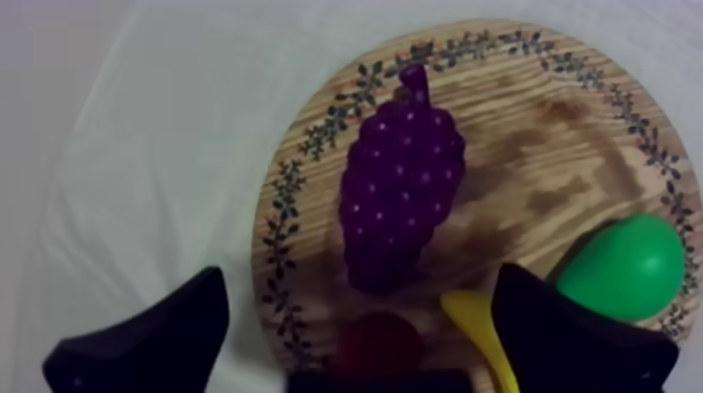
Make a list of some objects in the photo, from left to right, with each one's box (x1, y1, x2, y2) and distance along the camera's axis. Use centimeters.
- round wooden board: [252, 20, 701, 392], 24.5 cm
- dark red ball: [333, 311, 423, 377], 22.4 cm
- purple grape bunch: [339, 65, 466, 294], 21.6 cm
- yellow banana: [440, 291, 519, 393], 22.6 cm
- green toy pear: [557, 213, 685, 321], 18.0 cm

